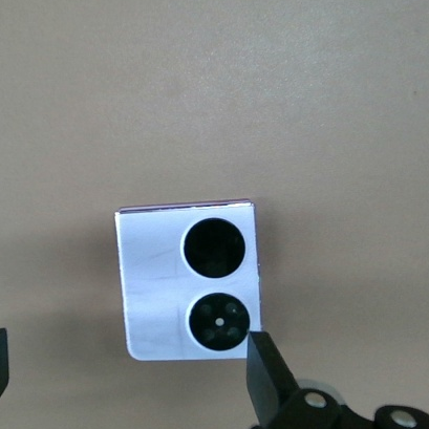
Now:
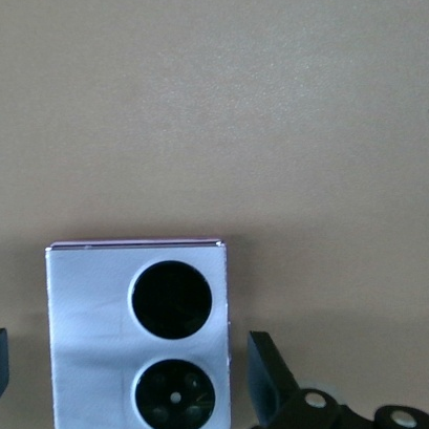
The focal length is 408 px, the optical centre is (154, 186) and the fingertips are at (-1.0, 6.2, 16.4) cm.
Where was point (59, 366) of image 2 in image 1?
[129, 302]
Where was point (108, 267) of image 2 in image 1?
[164, 225]
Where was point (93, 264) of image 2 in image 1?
[152, 224]
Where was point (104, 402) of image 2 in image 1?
[165, 327]
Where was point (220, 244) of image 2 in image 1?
[250, 204]
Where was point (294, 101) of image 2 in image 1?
[304, 89]
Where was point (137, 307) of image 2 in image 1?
[188, 255]
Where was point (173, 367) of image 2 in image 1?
[217, 299]
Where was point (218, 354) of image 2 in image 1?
[251, 287]
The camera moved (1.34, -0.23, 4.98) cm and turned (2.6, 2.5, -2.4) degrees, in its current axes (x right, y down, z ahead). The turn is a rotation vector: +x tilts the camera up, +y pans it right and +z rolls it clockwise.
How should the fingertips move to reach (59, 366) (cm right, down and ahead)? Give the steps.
In image 1: (129, 302)
Lens distortion: small
Without the rotation = (129, 302) rotated by (-2.6, -2.5, 2.4) degrees = (105, 321)
Parallax in x = 105 - 59 = 46 px
Pixels from centre = 105 - 154 = -49 px
Depth = (focal length * move right - pixels from centre * move ahead) / parallax = (408 * 1.34 - (-49) * 4.98) / 46 = (546.72 - (-244.02)) / 46 = 790.74 / 46 = 17.2 cm
Right of the camera = (x - centre x) * depth / focal length = (59 - 154) * 17.2 / 408 = -4.0 cm
Down from the camera = (y - centre y) * depth / focal length = (366 - 186) * 17.2 / 408 = 7.6 cm
Offset = (right, down, depth) - fingertips = (-4.0, 7.6, 17.2) - (-1.0, 6.2, 16.4) = (-3.0, 1.4, 0.8) cm
Between the fingers? maybe
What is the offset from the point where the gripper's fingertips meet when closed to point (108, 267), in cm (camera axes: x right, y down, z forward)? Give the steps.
In image 1: (164, 225)
Lens distortion: small
Without the rotation = (164, 225) rotated by (-2.6, -2.5, 2.4) degrees = (144, 244)
Parallax in x = 144 - 108 = 36 px
Pixels from centre = 144 - 154 = -10 px
Depth = (focal length * move right - pixels from centre * move ahead) / parallax = (408 * 1.34 - (-10) * 4.98) / 36 = (546.72 - (-49.8)) / 36 = 596.52 / 36 = 16.6 cm
Right of the camera = (x - centre x) * depth / focal length = (108 - 154) * 16.6 / 408 = -1.9 cm
Down from the camera = (y - centre y) * depth / focal length = (267 - 186) * 16.6 / 408 = 3.3 cm
Offset = (right, down, depth) - fingertips = (-1.9, 3.3, 16.6) - (-1.0, 6.2, 16.4) = (-0.9, -2.9, 0.2) cm
Between the fingers? no
